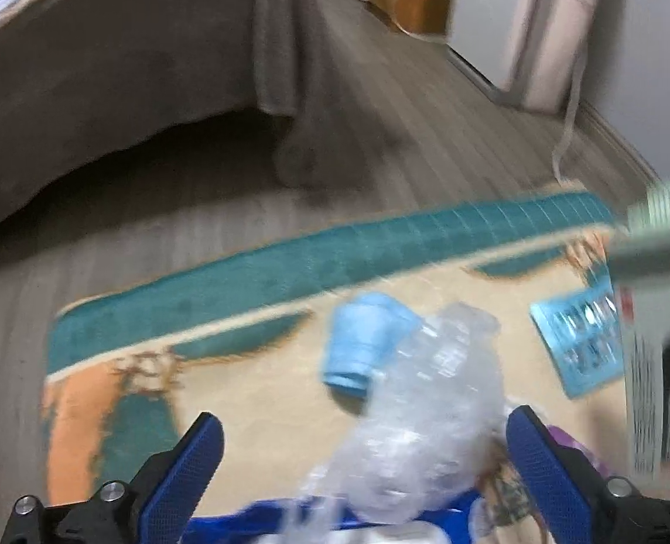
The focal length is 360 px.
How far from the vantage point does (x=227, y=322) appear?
0.212 metres

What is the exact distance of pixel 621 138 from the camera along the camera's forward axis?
2.263 feet

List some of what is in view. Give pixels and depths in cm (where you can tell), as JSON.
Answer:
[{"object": "blue paper cup", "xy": [365, 344], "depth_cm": 17.5}, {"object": "crushed clear plastic bottle", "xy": [424, 414]}]

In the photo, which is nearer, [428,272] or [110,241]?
[428,272]

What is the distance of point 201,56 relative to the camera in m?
0.448

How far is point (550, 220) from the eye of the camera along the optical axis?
0.251 m

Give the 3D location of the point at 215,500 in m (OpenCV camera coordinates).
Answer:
(-0.068, 0.120, 0.159)

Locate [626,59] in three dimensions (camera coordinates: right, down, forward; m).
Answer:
(0.723, -0.594, 0.579)

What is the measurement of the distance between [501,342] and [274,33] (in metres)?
0.484

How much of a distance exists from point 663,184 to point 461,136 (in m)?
0.534

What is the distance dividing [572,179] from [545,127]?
0.231m

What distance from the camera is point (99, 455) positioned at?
16.6 cm

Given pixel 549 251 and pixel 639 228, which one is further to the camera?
pixel 549 251

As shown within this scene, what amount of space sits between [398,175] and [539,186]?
30.0 cm

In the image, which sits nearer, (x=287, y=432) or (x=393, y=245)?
(x=287, y=432)

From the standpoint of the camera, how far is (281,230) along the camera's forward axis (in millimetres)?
576

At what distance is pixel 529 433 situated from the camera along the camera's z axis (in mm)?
84

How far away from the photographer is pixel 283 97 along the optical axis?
49.6cm
